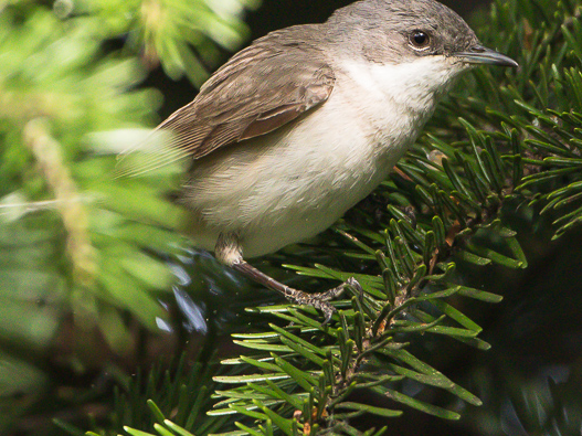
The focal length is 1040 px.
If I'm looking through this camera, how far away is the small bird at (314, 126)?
170 mm.
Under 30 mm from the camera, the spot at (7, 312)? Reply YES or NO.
NO.
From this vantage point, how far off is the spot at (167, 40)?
93 mm.
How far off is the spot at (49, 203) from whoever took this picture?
86 mm.
